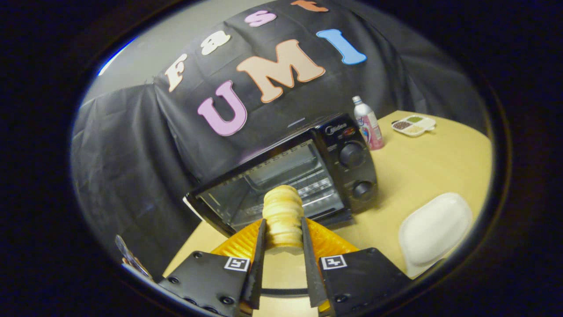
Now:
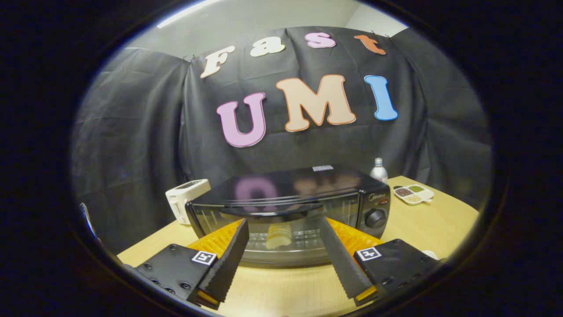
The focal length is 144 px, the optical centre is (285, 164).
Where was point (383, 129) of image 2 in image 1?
[358, 72]
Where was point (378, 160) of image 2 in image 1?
[356, 98]
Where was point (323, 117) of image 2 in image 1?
[293, 78]
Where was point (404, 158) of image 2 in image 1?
[393, 94]
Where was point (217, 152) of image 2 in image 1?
[215, 147]
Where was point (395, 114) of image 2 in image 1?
[363, 56]
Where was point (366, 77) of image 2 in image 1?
[318, 33]
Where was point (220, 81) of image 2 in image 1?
[188, 87]
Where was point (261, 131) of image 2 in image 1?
[243, 113]
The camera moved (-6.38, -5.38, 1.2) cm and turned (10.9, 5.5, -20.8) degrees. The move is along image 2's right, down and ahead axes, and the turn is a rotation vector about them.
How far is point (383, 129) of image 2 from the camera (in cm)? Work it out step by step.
Same point in image 1: (358, 72)
Lens distortion: too large to triangulate
Estimated depth ≈ 59.7 cm
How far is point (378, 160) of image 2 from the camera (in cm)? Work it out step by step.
Same point in image 1: (356, 98)
Lens distortion: too large to triangulate
Estimated depth ≈ 39.1 cm
